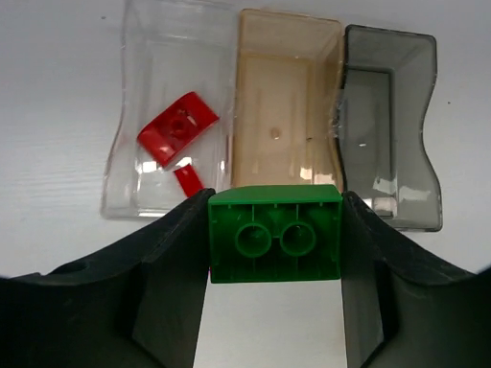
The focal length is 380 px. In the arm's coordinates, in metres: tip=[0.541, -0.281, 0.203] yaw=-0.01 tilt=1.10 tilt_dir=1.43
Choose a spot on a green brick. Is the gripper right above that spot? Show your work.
Green brick: pixel (275, 235)
Spot straight below the gripper: (272, 198)
Gap right in the image: about -0.005 m
Gap up in the image: about -0.014 m
Image right, in the arm's axes = (cos(yaw), sin(yaw)) = (cos(-0.01), sin(-0.01)) = (1.000, -0.010)
Image up, in the arm's axes = (-sin(yaw), cos(yaw)) = (0.010, 1.000)
Move = gap right * image right + gap up * image up = -0.005 * (1.000, -0.010) + (-0.014) * (0.010, 1.000) = (-0.005, -0.014) m
Target = tip + move = (0.541, -0.281) + (-0.005, -0.014) = (0.536, -0.295) m
Length of the move = sqrt((-0.005)^2 + (-0.014)^2) = 0.015 m
Lined up (within 0.02 m)? 0.015 < 0.02, so yes
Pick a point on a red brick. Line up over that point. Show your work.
Red brick: pixel (176, 126)
Spot straight below the gripper: (272, 198)
Gap right in the image: about -0.047 m
Gap up in the image: about 0.068 m
Image right, in the arm's axes = (cos(yaw), sin(yaw)) = (cos(-0.01), sin(-0.01)) = (1.000, -0.010)
Image up, in the arm's axes = (-sin(yaw), cos(yaw)) = (0.010, 1.000)
Move = gap right * image right + gap up * image up = -0.047 * (1.000, -0.010) + 0.068 * (0.010, 1.000) = (-0.046, 0.068) m
Target = tip + move = (0.541, -0.281) + (-0.046, 0.068) = (0.495, -0.213) m
Length of the move = sqrt((-0.046)^2 + 0.068^2) = 0.082 m
Already lined up (within 0.02 m)? 0.082 >= 0.02, so no
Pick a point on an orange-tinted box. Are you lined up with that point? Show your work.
Orange-tinted box: pixel (286, 28)
Spot straight below the gripper: (272, 198)
Gap right in the image: about 0.032 m
Gap up in the image: about 0.142 m
Image right, in the arm's axes = (cos(yaw), sin(yaw)) = (cos(-0.01), sin(-0.01)) = (1.000, -0.010)
Image up, in the arm's axes = (-sin(yaw), cos(yaw)) = (0.010, 1.000)
Move = gap right * image right + gap up * image up = 0.032 * (1.000, -0.010) + 0.142 * (0.010, 1.000) = (0.033, 0.142) m
Target = tip + move = (0.541, -0.281) + (0.033, 0.142) = (0.574, -0.139) m
Length of the move = sqrt(0.033^2 + 0.142^2) = 0.146 m
Lined up (within 0.02 m)? 0.146 >= 0.02, so no
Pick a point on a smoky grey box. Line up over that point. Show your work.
Smoky grey box: pixel (420, 131)
Spot straight below the gripper: (272, 198)
Gap right in the image: about 0.180 m
Gap up in the image: about 0.085 m
Image right, in the arm's axes = (cos(yaw), sin(yaw)) = (cos(-0.01), sin(-0.01)) = (1.000, -0.010)
Image up, in the arm's axes = (-sin(yaw), cos(yaw)) = (0.010, 1.000)
Move = gap right * image right + gap up * image up = 0.180 * (1.000, -0.010) + 0.085 * (0.010, 1.000) = (0.181, 0.083) m
Target = tip + move = (0.541, -0.281) + (0.181, 0.083) = (0.722, -0.198) m
Length of the move = sqrt(0.181^2 + 0.083^2) = 0.199 m
Already lined up (within 0.02 m)? 0.199 >= 0.02, so no
